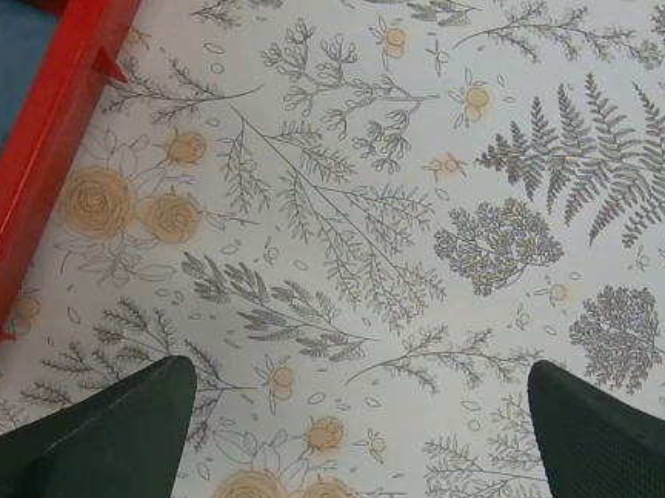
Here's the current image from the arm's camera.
The range from the camera to the spot at pixel [647, 154] is 35.5 cm.
Along the camera's viewing axis, the spot at pixel [359, 323] is 33.0 cm out.
Of the two, the spot at pixel [111, 208] and the spot at pixel [50, 73], the one nearest the camera is the spot at pixel [50, 73].
From the lens, the spot at pixel [11, 302] is about 31.2 cm away.
The distance from the camera to the spot at pixel [288, 474] is 31.7 cm.
In this image, the depth of the spot at pixel [128, 23] is roughly 33.1 cm.
